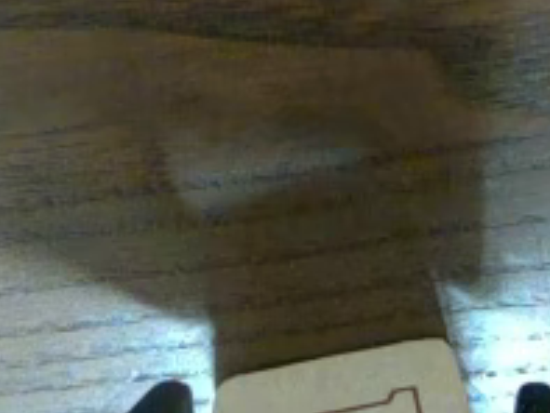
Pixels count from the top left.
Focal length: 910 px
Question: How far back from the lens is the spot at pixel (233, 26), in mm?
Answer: 97 mm

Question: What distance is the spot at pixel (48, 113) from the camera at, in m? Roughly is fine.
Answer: 0.10 m

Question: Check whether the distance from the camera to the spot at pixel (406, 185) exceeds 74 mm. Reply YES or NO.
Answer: YES

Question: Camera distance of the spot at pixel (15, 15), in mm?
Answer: 97 mm

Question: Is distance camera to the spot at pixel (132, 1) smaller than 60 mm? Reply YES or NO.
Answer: NO

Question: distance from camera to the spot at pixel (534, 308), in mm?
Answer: 110 mm

